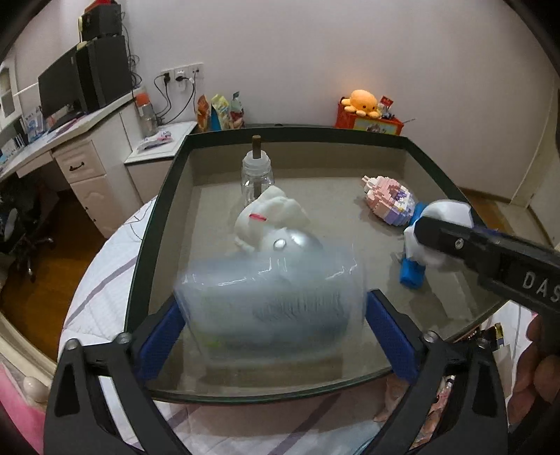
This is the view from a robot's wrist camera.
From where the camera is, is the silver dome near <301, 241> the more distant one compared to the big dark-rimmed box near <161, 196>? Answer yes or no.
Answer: No
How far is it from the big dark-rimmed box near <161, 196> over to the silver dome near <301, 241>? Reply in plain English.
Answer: The estimated distance from the silver dome near <301, 241> to the big dark-rimmed box near <161, 196> is 107mm.
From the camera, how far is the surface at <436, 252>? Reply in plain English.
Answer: From the look of it, the surface at <436, 252> is 110mm from the camera.
